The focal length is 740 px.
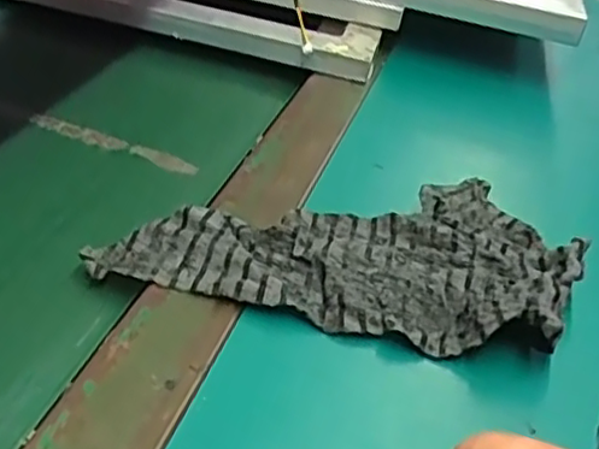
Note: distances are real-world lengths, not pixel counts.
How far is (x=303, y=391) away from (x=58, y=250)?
0.527 feet

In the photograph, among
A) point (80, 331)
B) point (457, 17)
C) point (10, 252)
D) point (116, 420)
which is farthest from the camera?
point (457, 17)

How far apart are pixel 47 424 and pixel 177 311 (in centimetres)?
8.4

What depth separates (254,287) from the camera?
36.4cm

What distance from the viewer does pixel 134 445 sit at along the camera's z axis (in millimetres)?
294

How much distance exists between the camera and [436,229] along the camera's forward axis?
402 millimetres

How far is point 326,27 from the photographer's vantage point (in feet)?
2.07

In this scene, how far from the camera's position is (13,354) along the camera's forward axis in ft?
1.12

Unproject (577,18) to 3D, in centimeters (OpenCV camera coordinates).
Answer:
(21.9, -16.2, 58.6)

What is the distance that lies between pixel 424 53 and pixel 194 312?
389mm

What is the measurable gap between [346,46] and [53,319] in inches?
13.11

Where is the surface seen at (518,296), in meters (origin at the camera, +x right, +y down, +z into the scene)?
(0.108, 0.036, 0.369)

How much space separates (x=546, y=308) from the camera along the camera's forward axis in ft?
1.15

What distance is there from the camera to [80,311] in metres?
0.37

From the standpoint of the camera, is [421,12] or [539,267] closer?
[539,267]

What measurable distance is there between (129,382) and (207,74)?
1.154 ft

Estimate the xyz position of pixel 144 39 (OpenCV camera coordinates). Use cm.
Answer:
(-12.9, -15.4, 61.0)

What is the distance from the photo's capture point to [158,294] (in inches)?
14.31

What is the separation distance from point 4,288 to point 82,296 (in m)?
0.04

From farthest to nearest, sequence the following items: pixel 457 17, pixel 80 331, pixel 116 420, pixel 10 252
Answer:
pixel 457 17, pixel 10 252, pixel 80 331, pixel 116 420

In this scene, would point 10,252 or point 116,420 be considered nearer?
point 116,420

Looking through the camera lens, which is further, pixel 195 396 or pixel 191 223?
pixel 191 223

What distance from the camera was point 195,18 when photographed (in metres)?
0.60
